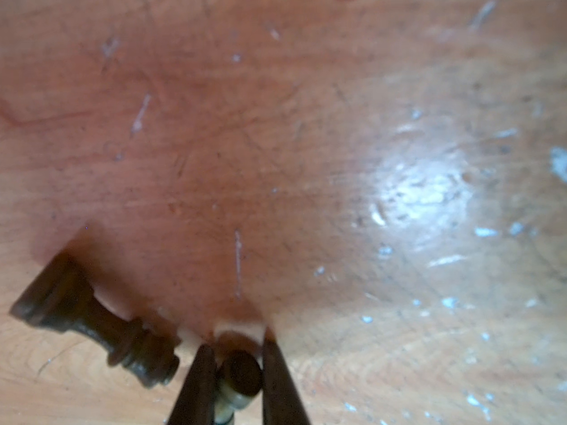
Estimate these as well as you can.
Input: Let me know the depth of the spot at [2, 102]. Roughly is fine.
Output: It's roughly 0.06 m from the lens.
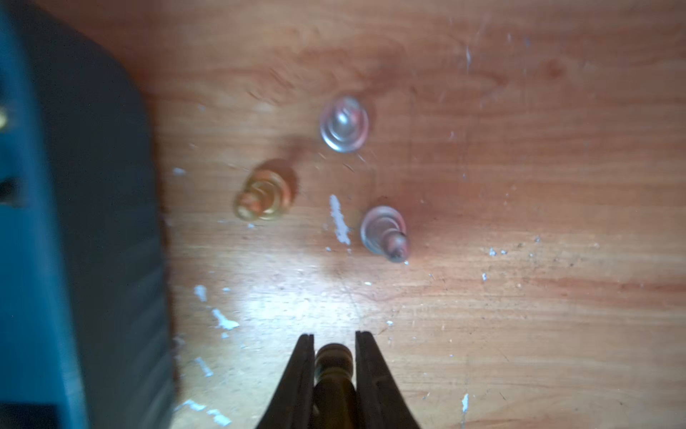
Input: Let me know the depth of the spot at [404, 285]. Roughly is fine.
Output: It's roughly 0.14 m from the lens.
